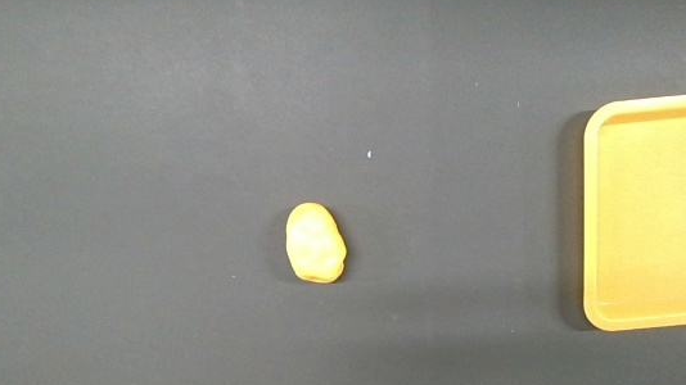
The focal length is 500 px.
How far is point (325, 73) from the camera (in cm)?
56.4
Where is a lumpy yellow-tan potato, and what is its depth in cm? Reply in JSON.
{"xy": [315, 245], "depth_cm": 55.8}
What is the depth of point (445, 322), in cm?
62.3
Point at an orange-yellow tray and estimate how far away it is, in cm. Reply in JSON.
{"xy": [666, 158], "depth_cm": 57.2}
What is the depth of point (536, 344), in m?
0.627
